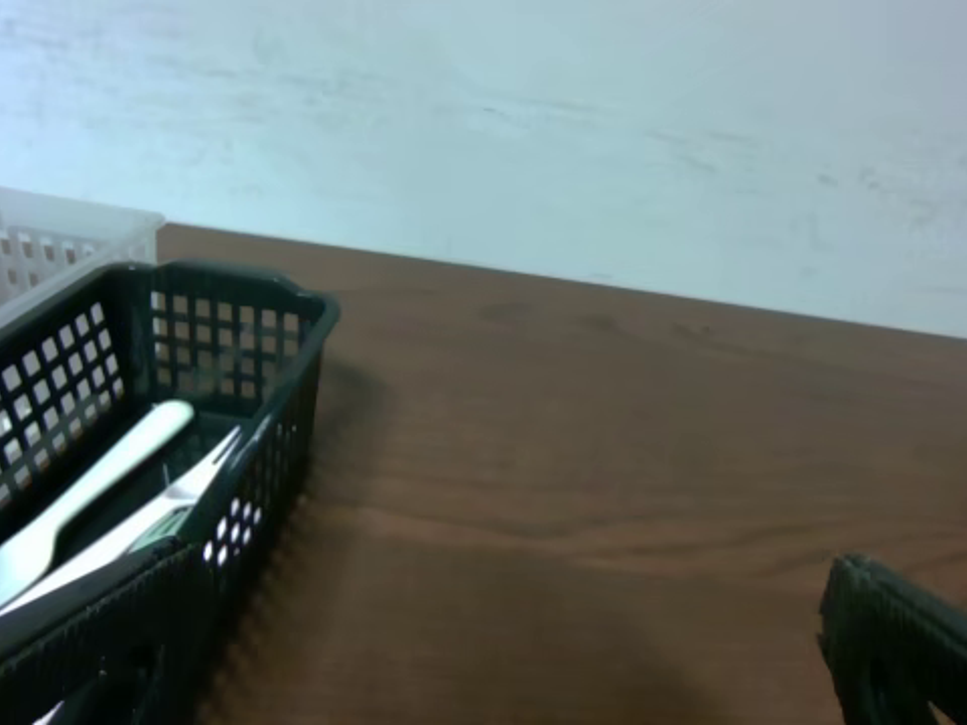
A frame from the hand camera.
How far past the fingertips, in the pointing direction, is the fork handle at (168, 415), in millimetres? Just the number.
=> 239
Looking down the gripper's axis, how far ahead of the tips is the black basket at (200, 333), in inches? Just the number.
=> 10.3
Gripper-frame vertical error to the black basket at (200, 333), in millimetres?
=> down 65
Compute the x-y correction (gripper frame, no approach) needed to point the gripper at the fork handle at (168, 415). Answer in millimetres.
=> left 189, down 105
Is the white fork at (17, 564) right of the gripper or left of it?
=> left
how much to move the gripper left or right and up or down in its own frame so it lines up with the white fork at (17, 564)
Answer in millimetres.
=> left 204, down 117
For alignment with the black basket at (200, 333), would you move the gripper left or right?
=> left
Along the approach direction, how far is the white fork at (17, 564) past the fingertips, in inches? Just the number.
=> 5.3
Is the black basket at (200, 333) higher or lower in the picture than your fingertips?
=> higher
